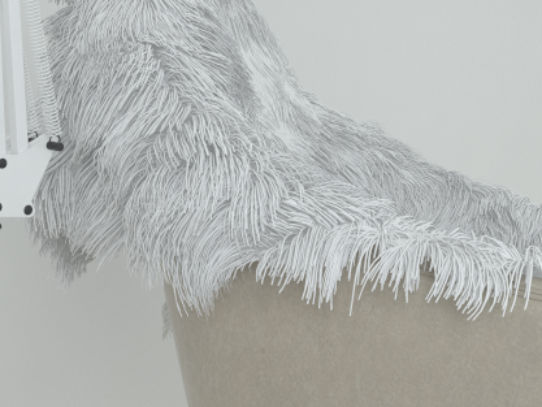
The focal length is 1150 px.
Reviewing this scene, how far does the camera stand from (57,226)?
1172 millimetres

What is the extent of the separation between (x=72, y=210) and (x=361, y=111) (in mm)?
1375

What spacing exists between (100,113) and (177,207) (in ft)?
0.51

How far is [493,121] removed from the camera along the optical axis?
9.10 ft

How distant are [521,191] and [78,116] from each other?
202 cm

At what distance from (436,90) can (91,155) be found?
5.27ft

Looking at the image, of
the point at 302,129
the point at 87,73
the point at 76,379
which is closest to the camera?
the point at 87,73

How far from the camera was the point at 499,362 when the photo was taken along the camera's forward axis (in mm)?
858

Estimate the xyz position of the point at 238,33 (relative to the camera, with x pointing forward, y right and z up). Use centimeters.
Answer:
(135, -4, 20)

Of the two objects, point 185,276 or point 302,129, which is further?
point 302,129

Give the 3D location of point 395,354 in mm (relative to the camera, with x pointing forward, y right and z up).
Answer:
(895, 95, -114)

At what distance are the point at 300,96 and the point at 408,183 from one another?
175mm

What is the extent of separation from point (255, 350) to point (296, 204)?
148 millimetres

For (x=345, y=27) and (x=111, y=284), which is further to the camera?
(x=345, y=27)

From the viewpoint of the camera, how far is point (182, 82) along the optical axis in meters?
1.04

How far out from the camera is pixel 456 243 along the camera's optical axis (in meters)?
0.87

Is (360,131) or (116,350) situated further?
(116,350)

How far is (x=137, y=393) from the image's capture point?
2037 millimetres

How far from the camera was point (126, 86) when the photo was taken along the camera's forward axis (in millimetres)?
1038

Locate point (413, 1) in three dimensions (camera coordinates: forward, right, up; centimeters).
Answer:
(247, 31, 44)

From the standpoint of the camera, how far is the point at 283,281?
938mm

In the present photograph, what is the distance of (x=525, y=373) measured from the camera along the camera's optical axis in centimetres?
85

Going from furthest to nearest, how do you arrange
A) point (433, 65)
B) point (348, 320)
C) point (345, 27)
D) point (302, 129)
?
point (433, 65)
point (345, 27)
point (302, 129)
point (348, 320)
